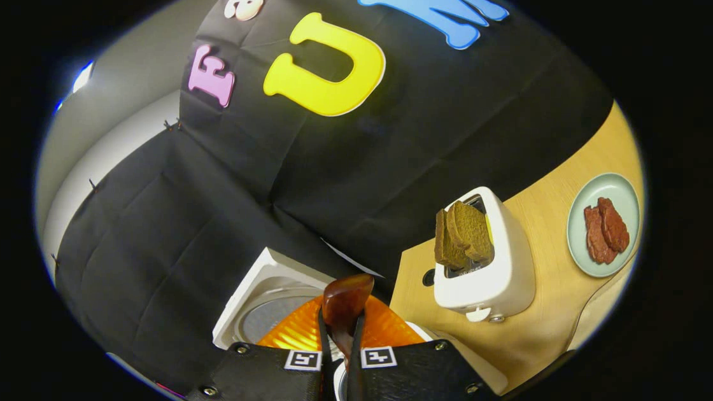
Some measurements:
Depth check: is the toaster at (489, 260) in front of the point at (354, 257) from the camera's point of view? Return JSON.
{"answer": true}

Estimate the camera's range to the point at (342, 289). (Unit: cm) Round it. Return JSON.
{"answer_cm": 9}

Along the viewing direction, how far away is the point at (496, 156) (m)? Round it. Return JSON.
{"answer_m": 0.39}

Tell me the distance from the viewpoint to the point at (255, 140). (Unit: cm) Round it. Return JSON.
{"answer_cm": 59}

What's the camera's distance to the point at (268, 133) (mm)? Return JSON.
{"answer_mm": 565}

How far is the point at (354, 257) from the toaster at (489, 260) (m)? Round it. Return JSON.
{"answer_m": 0.60}

